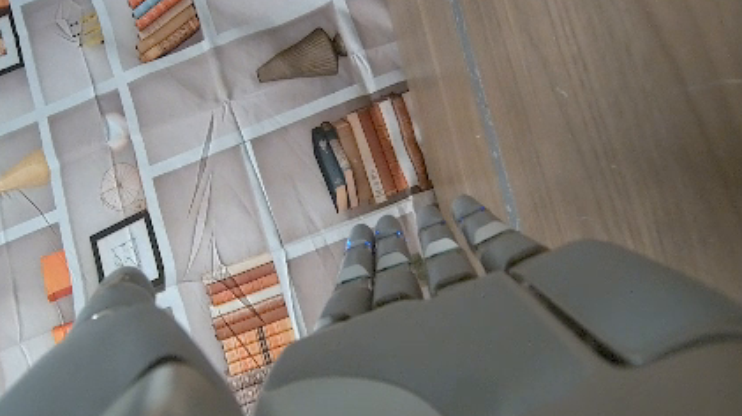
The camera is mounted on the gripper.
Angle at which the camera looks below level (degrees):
1
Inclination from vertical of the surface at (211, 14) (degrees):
0
